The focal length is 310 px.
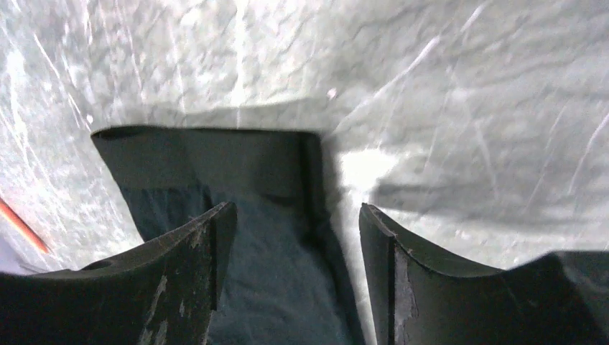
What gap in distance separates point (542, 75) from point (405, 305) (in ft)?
0.281

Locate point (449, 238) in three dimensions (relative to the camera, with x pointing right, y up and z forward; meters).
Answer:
(0.066, -0.032, 0.147)

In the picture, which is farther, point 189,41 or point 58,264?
point 58,264

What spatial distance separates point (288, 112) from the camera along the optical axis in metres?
0.152

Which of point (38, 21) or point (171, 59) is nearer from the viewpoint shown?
point (171, 59)

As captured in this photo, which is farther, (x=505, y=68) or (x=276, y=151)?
(x=276, y=151)

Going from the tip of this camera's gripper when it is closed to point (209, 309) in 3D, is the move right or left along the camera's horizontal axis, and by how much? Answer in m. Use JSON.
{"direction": "left", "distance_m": 0.031}

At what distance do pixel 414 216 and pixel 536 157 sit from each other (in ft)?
0.183

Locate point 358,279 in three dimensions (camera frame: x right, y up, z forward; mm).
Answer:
(29, -67, 191)

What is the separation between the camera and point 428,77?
116mm

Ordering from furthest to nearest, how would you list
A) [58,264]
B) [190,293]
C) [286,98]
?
1. [58,264]
2. [286,98]
3. [190,293]

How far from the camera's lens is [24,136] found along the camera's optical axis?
0.305 meters

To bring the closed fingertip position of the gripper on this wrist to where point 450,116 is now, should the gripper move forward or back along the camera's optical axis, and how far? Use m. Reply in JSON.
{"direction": "back", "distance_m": 0.030}

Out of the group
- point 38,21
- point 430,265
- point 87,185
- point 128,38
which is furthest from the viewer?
point 87,185

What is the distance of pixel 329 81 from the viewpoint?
13.4cm

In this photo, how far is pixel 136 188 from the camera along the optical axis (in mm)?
229

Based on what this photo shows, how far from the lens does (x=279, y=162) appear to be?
162 millimetres

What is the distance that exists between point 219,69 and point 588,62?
0.480 feet

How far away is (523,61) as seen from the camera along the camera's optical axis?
0.101m

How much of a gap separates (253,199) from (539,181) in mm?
139

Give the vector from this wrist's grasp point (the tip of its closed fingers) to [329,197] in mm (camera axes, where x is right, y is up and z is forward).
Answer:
(16, 5, 18)

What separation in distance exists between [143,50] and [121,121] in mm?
68

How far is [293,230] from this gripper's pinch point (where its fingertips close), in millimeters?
35

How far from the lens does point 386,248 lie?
9.7cm

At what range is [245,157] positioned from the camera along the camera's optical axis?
0.171m

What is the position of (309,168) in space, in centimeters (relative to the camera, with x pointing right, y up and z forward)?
(0.0, 0.1, 15.9)

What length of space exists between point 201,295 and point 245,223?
0.308ft
